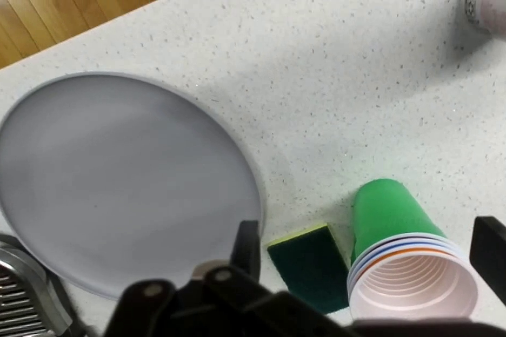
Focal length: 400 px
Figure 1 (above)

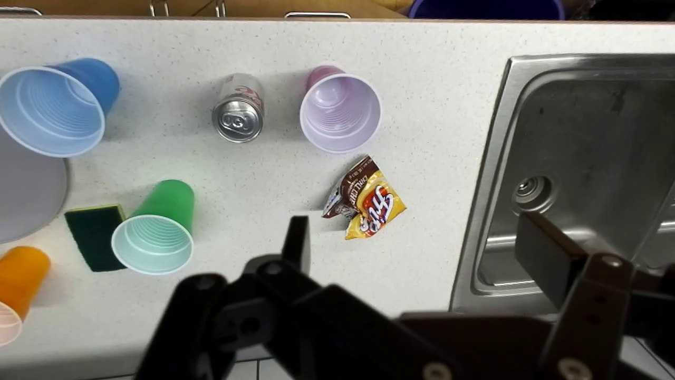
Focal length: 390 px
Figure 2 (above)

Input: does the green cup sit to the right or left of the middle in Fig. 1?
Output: right
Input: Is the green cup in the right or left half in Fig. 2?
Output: left
